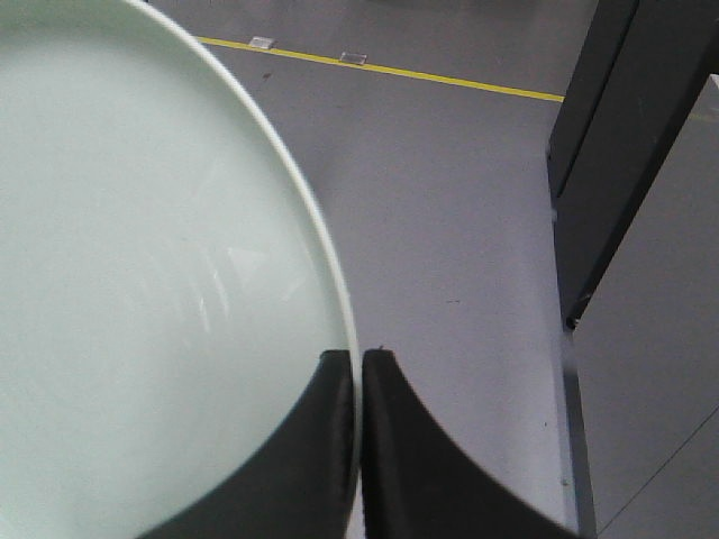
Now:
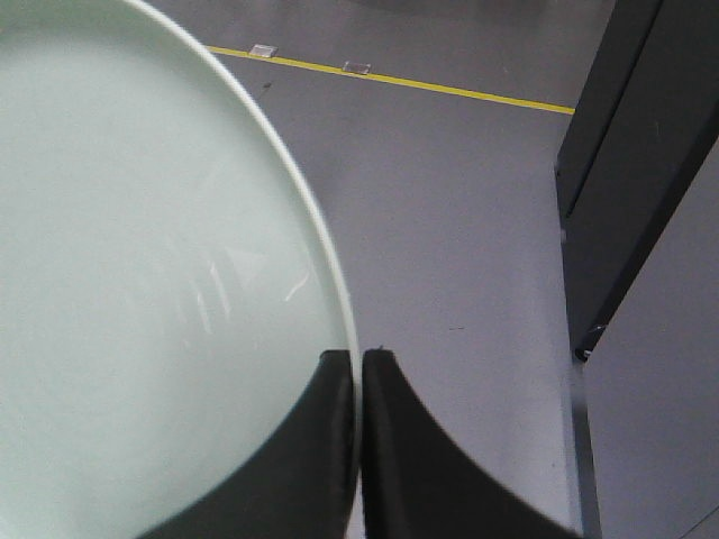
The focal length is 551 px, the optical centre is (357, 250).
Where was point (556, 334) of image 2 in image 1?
[548, 306]
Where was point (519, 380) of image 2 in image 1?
[513, 348]
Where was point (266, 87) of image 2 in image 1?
[266, 77]
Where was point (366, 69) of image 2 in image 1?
[363, 59]
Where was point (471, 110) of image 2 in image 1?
[465, 99]
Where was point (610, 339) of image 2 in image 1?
[597, 304]
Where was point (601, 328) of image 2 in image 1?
[588, 297]
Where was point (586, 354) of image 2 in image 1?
[575, 322]
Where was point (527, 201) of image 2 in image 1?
[519, 184]
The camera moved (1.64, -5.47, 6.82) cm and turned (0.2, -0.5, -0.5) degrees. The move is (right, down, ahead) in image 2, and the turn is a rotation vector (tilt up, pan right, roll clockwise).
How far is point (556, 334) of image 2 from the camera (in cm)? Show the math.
Same point in image 1: (548, 306)
Lens distortion: small
With the camera's turn undone = (548, 306) rotated by (-0.2, 0.5, 0.5) degrees = (553, 310)
Disparity in y = 310 - 334 = -24 px
Pixels from centre = 310 - 250 = 60 px
Depth = (focal length * move down - pixels from centre * move ahead) / disparity = (551 * (-5.47) - 60 * 6.82) / (-24) = (-3013.97 - 409.2) / (-24) = -3423.17 / (-24) = 142.6 cm
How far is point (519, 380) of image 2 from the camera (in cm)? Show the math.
Same point in image 1: (513, 348)
Lens distortion: small
With the camera's turn undone = (513, 348) rotated by (-0.2, 0.5, 0.5) degrees = (517, 352)
Disparity in y = 352 - 380 = -28 px
Pixels from centre = 352 - 250 = 102 px
Depth = (focal length * move down - pixels from centre * move ahead) / disparity = (551 * (-5.47) - 102 * 6.82) / (-28) = (-3013.97 - 695.64) / (-28) = -3709.61 / (-28) = 132.5 cm
